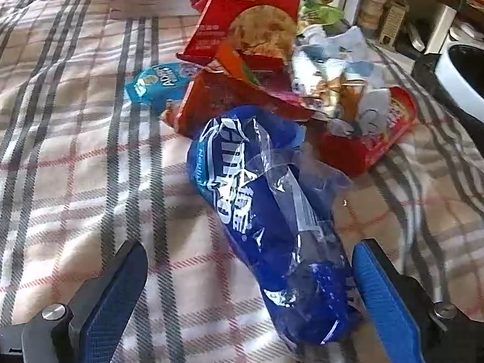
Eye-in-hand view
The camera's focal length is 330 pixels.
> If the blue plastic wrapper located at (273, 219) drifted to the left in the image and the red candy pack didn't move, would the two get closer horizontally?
No.
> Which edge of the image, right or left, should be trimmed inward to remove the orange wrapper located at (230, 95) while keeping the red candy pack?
Left.
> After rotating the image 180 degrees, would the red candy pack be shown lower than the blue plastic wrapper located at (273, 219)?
Yes.
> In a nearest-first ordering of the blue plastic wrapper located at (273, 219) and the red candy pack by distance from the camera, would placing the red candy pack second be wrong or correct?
Correct.
